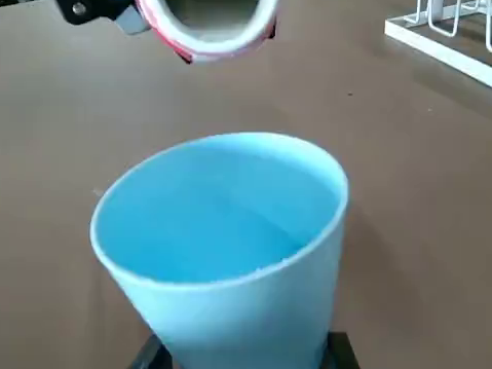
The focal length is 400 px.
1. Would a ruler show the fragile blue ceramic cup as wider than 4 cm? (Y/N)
Y
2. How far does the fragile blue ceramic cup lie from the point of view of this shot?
17.3 cm
